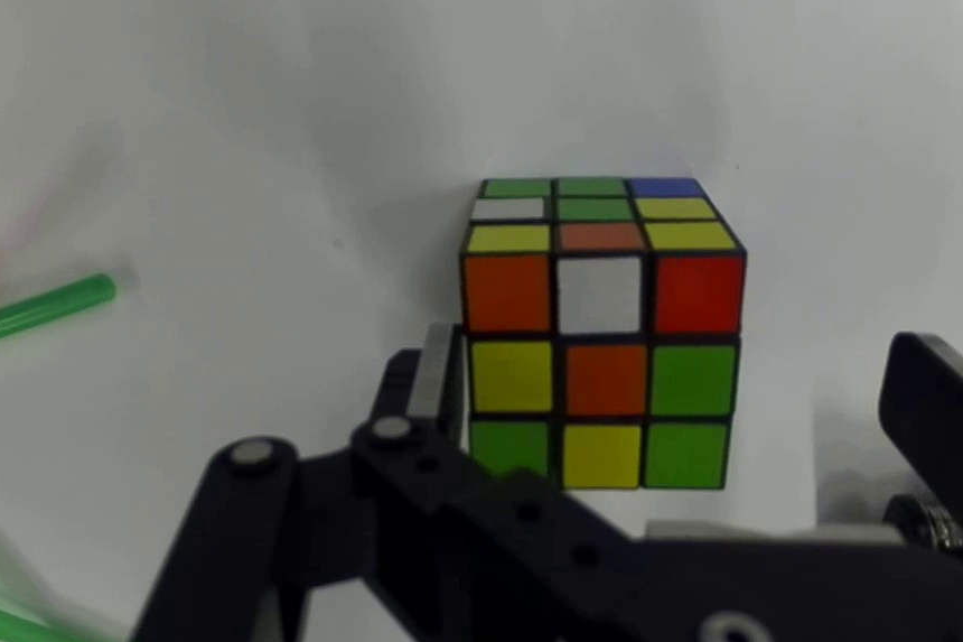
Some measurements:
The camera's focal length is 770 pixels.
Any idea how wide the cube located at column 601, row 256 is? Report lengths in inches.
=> roughly 2.0in
